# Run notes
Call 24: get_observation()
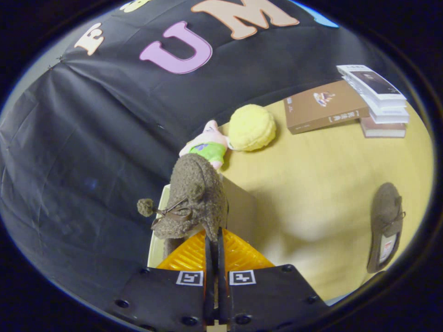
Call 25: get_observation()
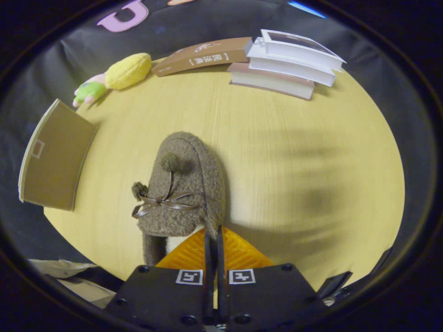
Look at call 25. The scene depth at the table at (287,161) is 19.9 centimeters.
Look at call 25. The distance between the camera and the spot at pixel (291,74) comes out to 20.1 centimeters.
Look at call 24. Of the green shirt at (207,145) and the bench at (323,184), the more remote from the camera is the green shirt.
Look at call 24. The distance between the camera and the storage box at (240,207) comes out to 31.1 centimeters.
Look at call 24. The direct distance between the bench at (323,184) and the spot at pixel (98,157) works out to 96.1 centimeters.
